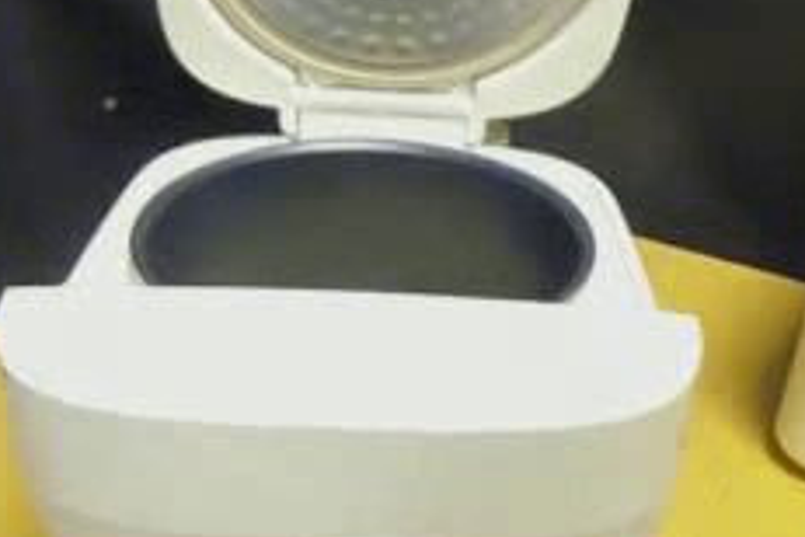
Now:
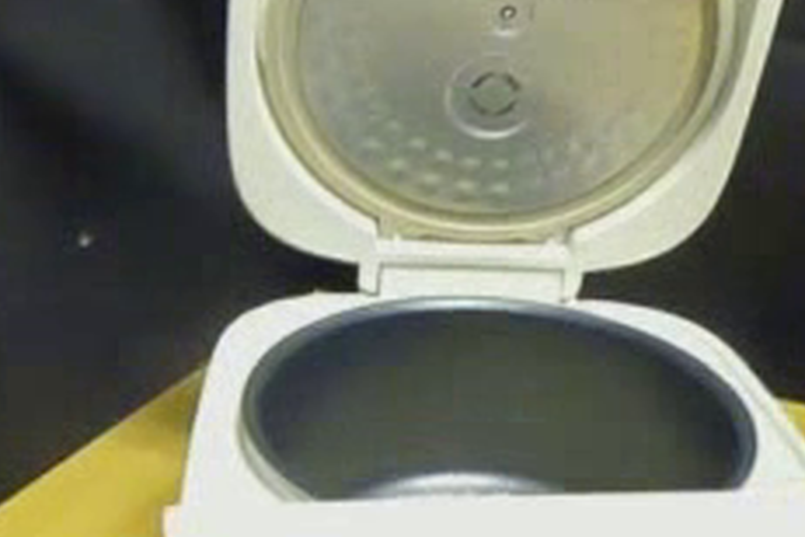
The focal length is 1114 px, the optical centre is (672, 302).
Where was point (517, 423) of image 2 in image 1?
[385, 245]
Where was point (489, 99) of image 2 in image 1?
out of view
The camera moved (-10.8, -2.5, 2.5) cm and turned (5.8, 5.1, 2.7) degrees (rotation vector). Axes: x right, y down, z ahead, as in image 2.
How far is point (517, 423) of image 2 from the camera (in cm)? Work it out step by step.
Same point in image 1: (385, 245)
Lens distortion: too large to triangulate
Depth: about 52.2 cm
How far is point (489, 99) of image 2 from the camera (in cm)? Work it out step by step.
Same point in image 1: out of view, so can't triangulate
Depth: about 48.3 cm
